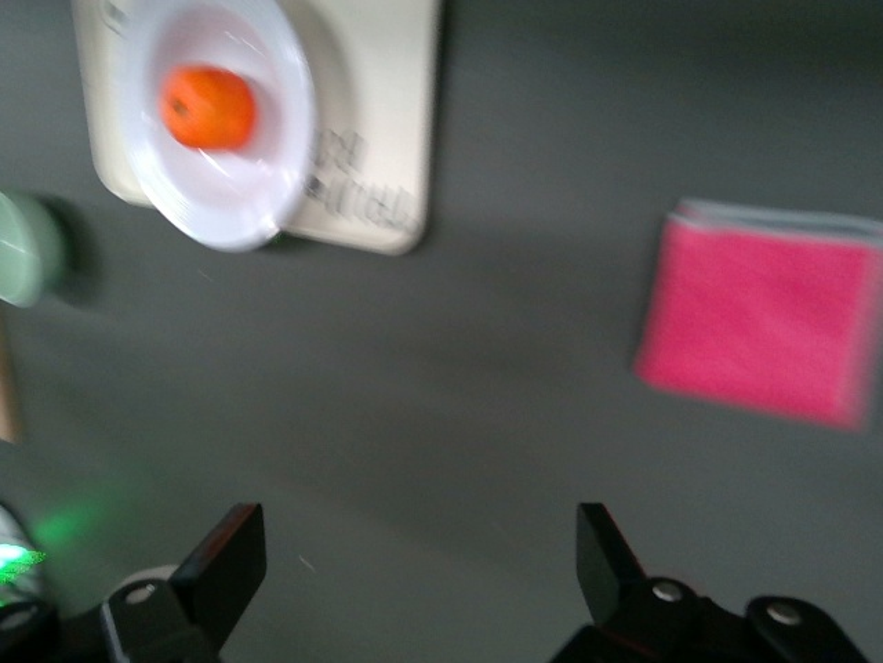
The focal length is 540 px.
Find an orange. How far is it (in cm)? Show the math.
Position in the image: (209, 109)
Endpoints: (158, 105), (257, 112)
Apparent size = sqrt((257 - 158)**2 + (112 - 105)**2) = 99 px
Real size ~ 7.7 cm
Distance from the camera = focal length * real size / apparent size = 540 * 7.7 / 99 = 42.0 cm
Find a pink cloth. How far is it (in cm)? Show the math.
Position in the image: (762, 328)
Endpoints: (747, 407), (787, 211)
Apparent size = sqrt((787 - 747)**2 + (407 - 211)**2) = 200 px
Real size ~ 12.3 cm
Distance from the camera = focal length * real size / apparent size = 540 * 12.3 / 200 = 33.2 cm
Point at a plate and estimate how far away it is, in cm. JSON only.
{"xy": [242, 192], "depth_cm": 48.0}
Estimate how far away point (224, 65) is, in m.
0.453
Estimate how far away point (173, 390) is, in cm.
61.7
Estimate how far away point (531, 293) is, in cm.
39.9
